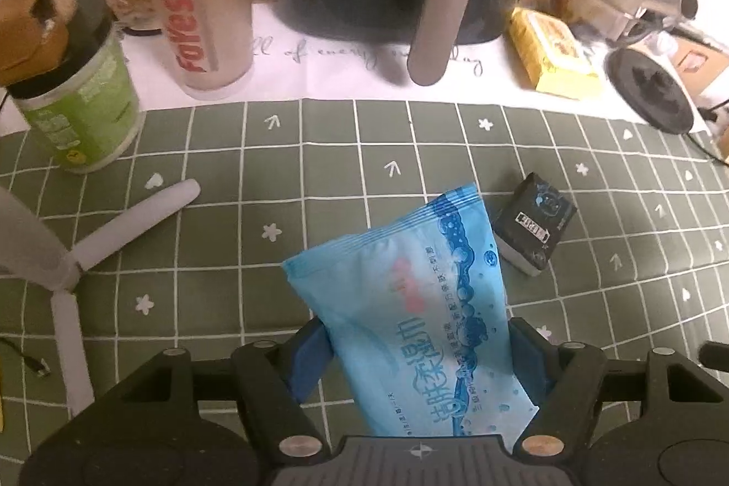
For a person facing the camera, which one is on their left, the small black tissue pack located at (532, 222) or the blue wipes pack located at (409, 299)?
[1] the blue wipes pack
[2] the small black tissue pack
[2]
If a zoomed-in crop is centered on the small black tissue pack located at (532, 222) and I want it on the blue wipes pack located at (409, 299) instead, which way do I slide the crop, left or right?
[1] right
[2] left
[2]
